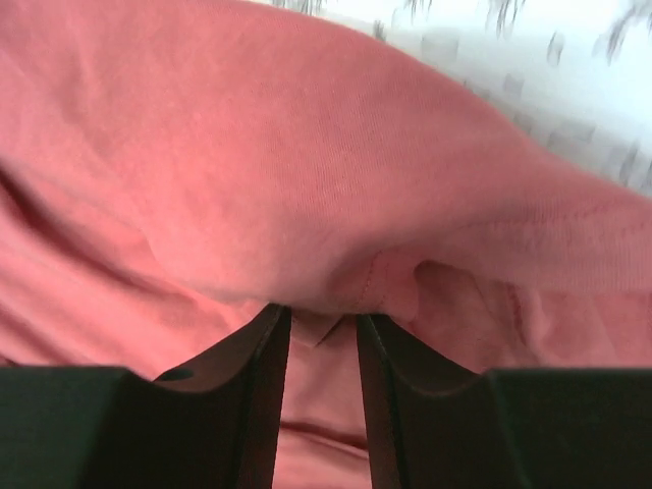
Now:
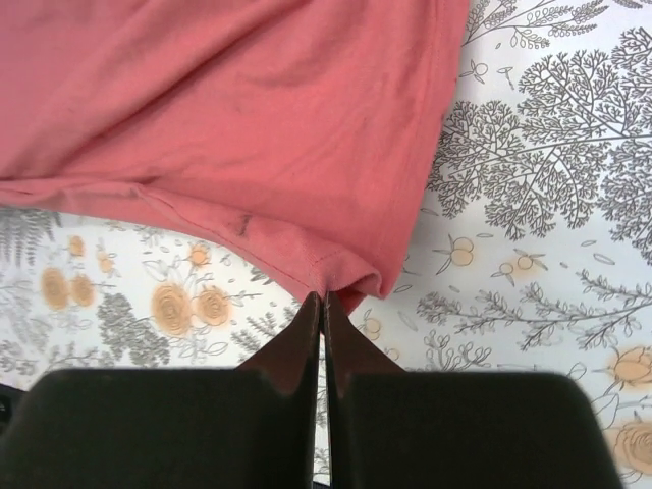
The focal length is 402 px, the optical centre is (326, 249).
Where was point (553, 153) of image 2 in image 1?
out of view
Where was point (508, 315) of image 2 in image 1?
out of view
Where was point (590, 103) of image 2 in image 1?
out of view
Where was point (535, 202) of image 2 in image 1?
out of view
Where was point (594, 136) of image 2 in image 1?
out of view
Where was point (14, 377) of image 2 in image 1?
out of view
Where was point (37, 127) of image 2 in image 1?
out of view
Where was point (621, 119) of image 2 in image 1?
out of view
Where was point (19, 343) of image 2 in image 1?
out of view
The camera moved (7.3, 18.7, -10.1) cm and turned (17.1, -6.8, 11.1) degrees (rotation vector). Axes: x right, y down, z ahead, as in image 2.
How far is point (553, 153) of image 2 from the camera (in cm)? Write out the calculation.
Same point in image 1: out of view, so can't triangulate
Depth ≈ 18.5 cm
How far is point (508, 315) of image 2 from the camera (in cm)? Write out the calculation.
Same point in image 1: out of view, so can't triangulate
Depth ≈ 20.3 cm
